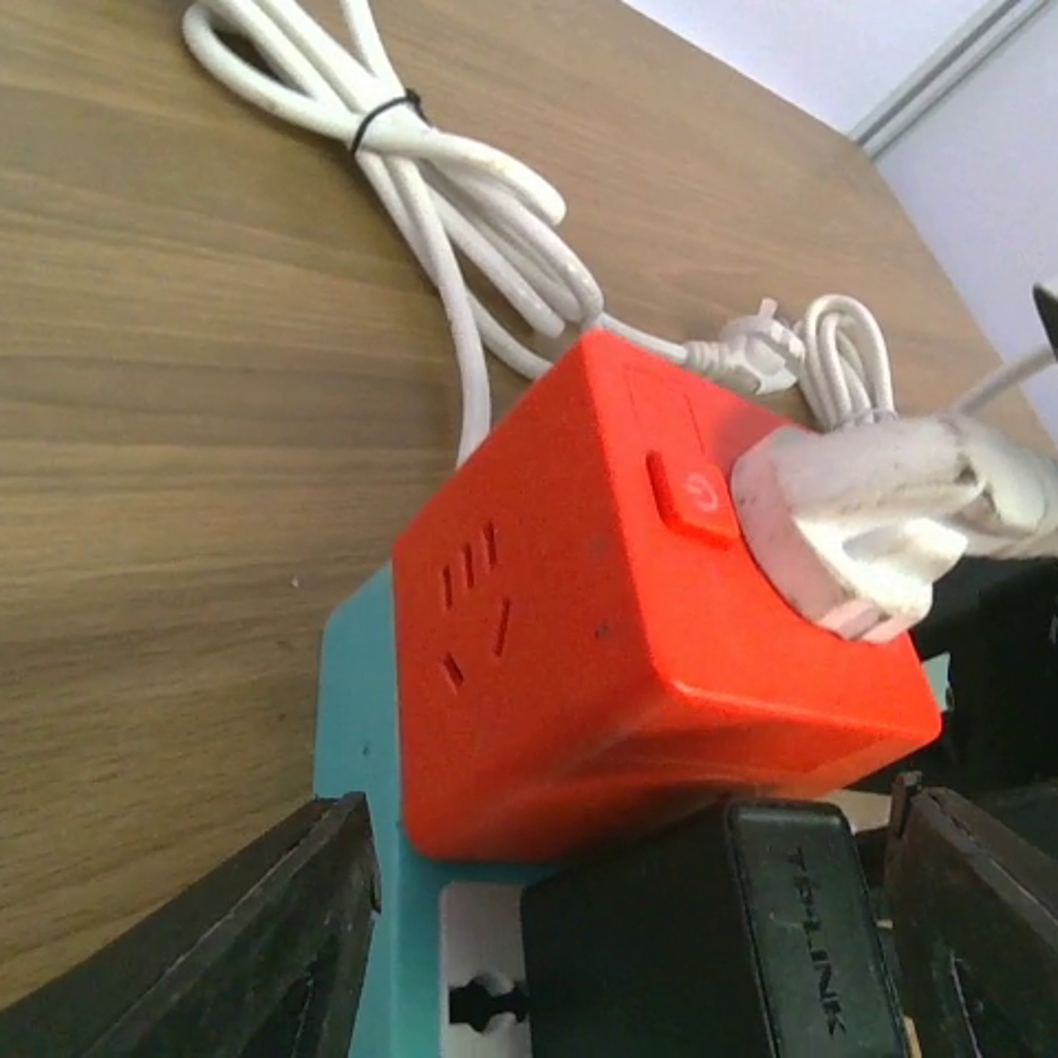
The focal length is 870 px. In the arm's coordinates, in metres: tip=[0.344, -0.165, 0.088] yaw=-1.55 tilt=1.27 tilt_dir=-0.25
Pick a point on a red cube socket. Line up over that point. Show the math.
Red cube socket: pixel (609, 673)
Going straight down, the gripper lands at: (434, 940)
Error right in the image ~ -0.009 m, ignoring height (the point only appears right of the landing spot because of the viewpoint)
Error up in the image ~ 0.016 m
Image right, in the arm's axes = (cos(yaw), sin(yaw)) = (cos(-1.55), sin(-1.55)) = (0.021, -1.000)
Image up, in the arm's axes = (-sin(yaw), cos(yaw)) = (1.000, 0.021)
Move = error right * image right + error up * image up = -0.009 * (0.021, -1.000) + 0.016 * (1.000, 0.021) = (0.016, 0.009) m
New position = tip + move = (0.344, -0.165) + (0.016, 0.009) = (0.360, -0.156) m
Length of the move = sqrt(0.016**2 + 0.009**2) = 0.018 m
Lined up already (within 0.02 m)? 0.018 < 0.02, so yes
